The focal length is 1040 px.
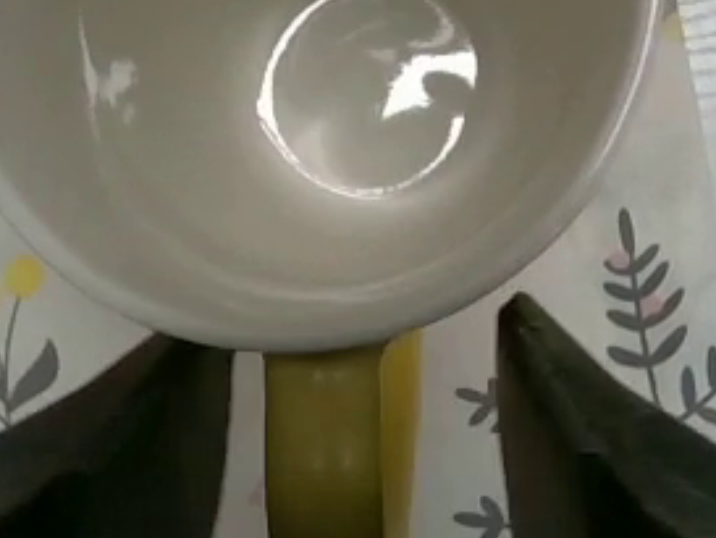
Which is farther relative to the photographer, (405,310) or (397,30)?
(397,30)

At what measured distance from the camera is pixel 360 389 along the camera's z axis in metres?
0.120

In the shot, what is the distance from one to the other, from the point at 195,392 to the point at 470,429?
0.093 m

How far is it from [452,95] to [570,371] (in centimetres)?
8.8

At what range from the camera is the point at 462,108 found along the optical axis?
0.188 m

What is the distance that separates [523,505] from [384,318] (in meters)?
0.035

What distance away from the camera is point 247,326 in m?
0.111

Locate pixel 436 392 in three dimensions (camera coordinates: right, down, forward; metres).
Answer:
(0.016, 0.024, 0.209)

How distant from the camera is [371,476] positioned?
0.398ft

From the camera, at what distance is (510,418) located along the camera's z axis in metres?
0.140

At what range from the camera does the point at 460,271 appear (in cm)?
11.1

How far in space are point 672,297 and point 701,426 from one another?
0.026 metres

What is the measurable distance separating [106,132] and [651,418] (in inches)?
2.89

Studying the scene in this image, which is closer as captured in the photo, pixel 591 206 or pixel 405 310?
pixel 405 310

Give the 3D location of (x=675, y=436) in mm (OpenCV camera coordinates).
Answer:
(29, 15, 94)

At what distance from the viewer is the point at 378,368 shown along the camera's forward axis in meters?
0.121

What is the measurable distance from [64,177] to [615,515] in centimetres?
7.4

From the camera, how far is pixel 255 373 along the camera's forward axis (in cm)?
21.2

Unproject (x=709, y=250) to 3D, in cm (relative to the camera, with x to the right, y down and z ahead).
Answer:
(7.0, -0.4, 20.5)

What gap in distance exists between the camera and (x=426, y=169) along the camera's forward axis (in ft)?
0.628
